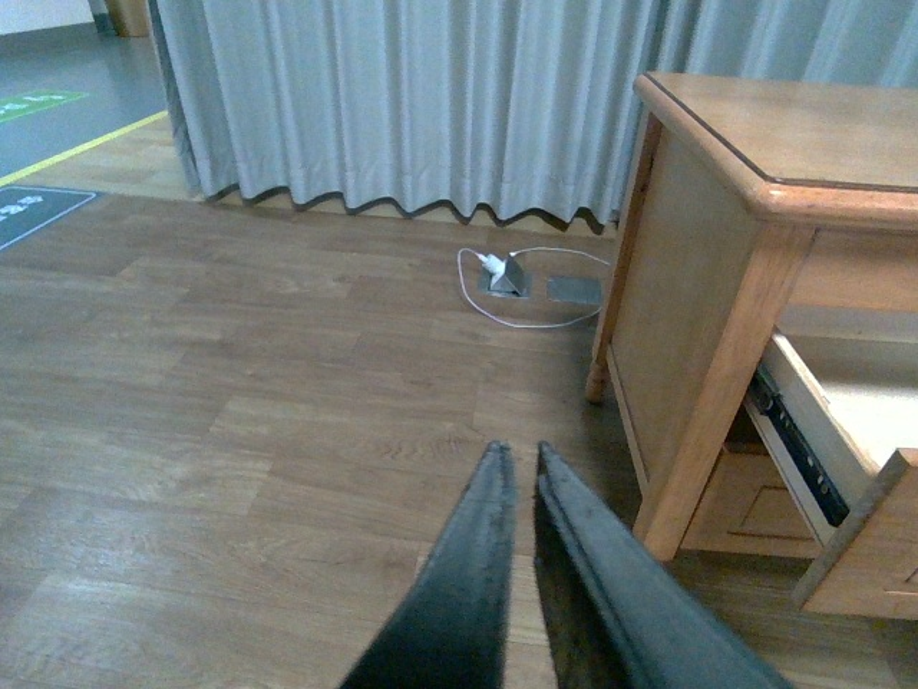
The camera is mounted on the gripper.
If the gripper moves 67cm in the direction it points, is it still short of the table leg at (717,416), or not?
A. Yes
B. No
B
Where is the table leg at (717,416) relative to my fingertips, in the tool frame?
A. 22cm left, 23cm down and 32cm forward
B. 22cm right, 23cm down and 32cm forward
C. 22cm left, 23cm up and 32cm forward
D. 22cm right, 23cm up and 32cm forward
B
